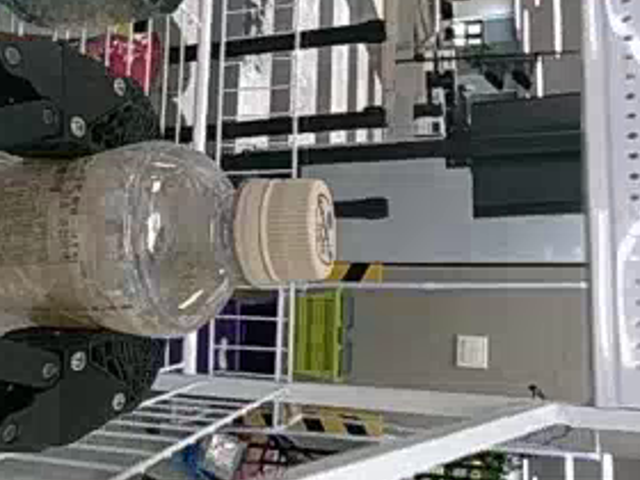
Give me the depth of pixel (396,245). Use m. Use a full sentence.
Pixel (396,245) has a depth from the camera of 2.14m.
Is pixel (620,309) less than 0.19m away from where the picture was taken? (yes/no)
No
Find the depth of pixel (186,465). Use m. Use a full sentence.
Seen from the camera, pixel (186,465) lies at a depth of 2.06m.
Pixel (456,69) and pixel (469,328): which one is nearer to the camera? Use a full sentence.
Of pixel (469,328) and pixel (456,69), the one nearer the lens is pixel (469,328).
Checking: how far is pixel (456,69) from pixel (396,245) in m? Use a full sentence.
The Euclidean distance from pixel (456,69) to pixel (396,245) measures 7.33m.
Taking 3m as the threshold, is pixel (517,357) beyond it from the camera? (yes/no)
No
